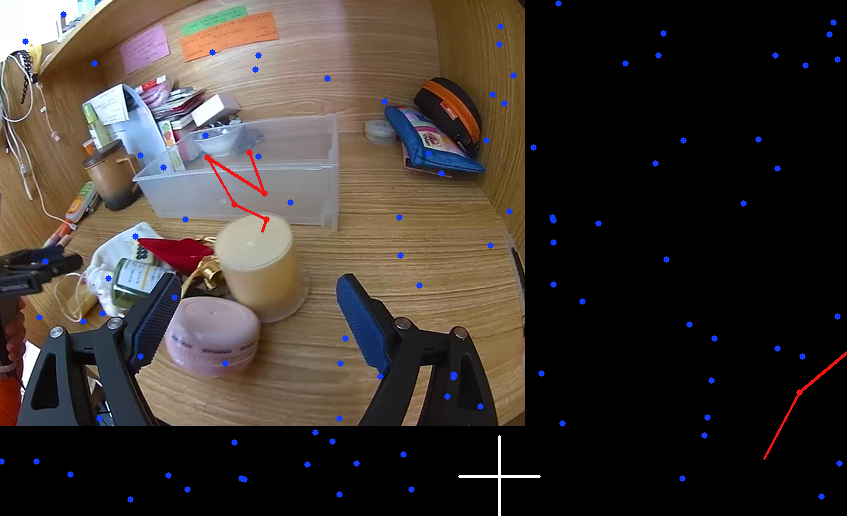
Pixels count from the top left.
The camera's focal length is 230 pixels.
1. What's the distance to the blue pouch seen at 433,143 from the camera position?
roughly 22.5 cm
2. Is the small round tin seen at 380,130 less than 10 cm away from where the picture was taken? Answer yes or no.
no
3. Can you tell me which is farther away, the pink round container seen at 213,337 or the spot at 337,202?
the spot at 337,202
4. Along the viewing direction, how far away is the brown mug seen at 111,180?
roughly 32.9 cm
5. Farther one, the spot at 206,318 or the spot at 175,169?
the spot at 175,169
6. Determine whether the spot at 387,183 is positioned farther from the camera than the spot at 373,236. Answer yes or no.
yes
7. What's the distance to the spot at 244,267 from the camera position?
roughly 13.3 cm
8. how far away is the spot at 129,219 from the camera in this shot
roughly 33.4 cm
